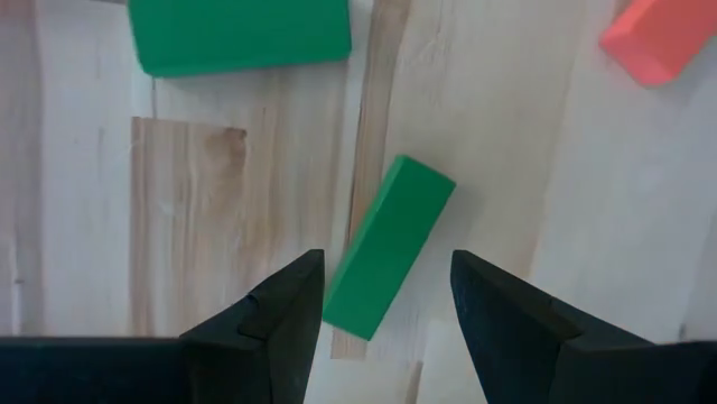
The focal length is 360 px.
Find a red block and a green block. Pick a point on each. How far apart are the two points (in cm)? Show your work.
Red block: pixel (661, 33), depth ≈ 14.5 cm
Green block: pixel (417, 189), depth ≈ 14.4 cm
Offset in the image plane ≈ 11.7 cm
Depth offset = 14.5 - 14.4 = 0.1 cm
Total distance = √(offset in the image plane² + depth offset²) = √(11.7² + 0.1²) = 11.7 cm
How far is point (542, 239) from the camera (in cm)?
16.9
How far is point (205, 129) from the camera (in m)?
0.143
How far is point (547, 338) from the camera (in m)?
0.064
